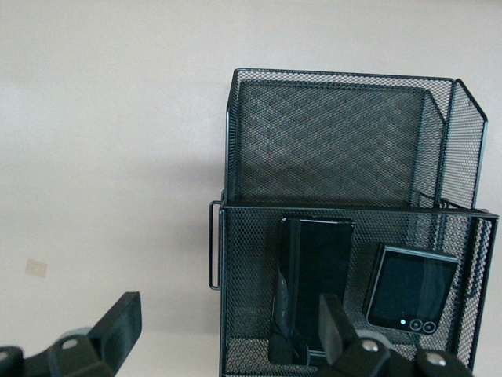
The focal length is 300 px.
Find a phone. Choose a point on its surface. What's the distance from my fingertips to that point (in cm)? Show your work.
Where the fingertips would meet: at (232, 300), depth: about 16.4 cm
Phone: at (406, 296), depth: about 29.2 cm
Forward = object depth - fingertip depth = 29.2 - 16.4 = 12.8 cm
Right of the fingertips: about 16.0 cm
Down from the fingertips: about 4.4 cm
Distance = sqrt(forward^2 + right^2 + down^2) = sqrt(12.8^2 + 16.0^2 + 4.4^2) = 21.0 cm
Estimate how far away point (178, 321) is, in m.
0.452
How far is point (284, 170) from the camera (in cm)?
41.2
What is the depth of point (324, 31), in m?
0.389
